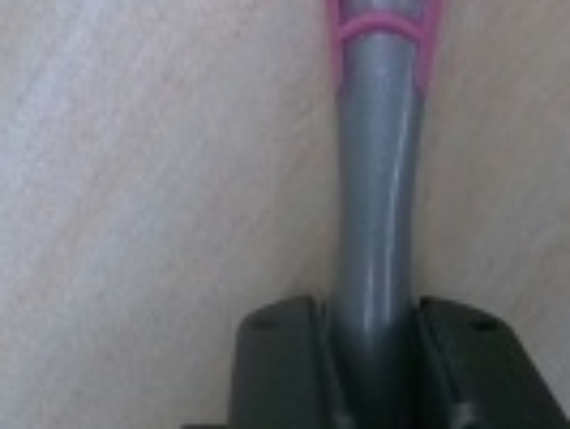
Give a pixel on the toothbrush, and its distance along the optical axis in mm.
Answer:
[383, 126], 88 mm

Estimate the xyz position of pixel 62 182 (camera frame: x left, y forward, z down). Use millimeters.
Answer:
(26, 107, -3)

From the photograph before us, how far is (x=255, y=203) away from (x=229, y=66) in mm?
16

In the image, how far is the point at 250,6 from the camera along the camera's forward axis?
107mm

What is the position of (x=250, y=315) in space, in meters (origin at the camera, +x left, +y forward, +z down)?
(0.004, 0.108, 0.012)

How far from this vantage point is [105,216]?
4.24 inches

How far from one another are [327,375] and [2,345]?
0.149 feet

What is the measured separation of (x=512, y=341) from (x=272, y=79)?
0.04 meters

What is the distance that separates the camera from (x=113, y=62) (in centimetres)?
10.7

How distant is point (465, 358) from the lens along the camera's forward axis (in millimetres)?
82

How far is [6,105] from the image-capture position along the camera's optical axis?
0.350ft

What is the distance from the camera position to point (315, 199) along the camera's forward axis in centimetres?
10.9

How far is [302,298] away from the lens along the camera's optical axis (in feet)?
0.35

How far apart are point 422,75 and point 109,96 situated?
36 mm

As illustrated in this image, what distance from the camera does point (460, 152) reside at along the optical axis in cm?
10.9
